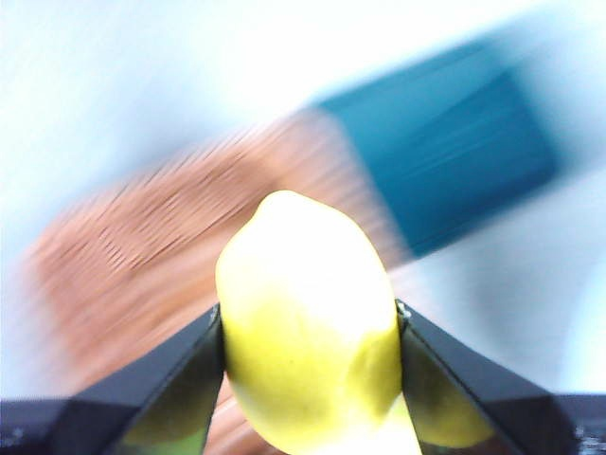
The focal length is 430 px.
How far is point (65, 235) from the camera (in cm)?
26.2
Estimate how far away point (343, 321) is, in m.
0.103
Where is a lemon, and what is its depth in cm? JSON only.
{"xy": [304, 288], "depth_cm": 10.5}
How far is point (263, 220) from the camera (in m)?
0.121
